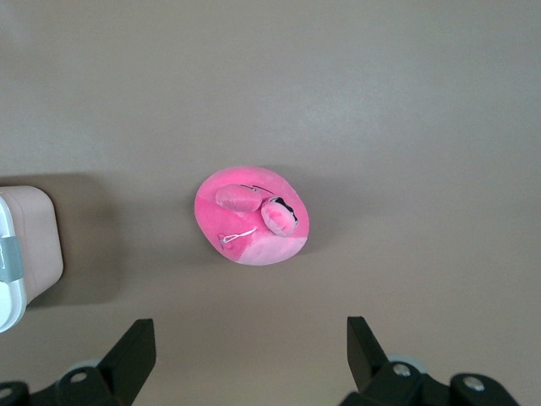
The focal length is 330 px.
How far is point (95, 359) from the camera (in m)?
0.66
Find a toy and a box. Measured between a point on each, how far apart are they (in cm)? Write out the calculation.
Toy: at (252, 216), depth ≈ 43.8 cm
Box: at (26, 245), depth ≈ 47.1 cm
Gap in the image plane ≈ 33.3 cm
Depth gap = 47.1 − 43.8 = 3.3 cm
Distance = √(gap in the image plane² + depth gap²) = √(33.3² + 3.3²) = 33.5 cm
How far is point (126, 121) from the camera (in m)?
0.58
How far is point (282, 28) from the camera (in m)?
0.54
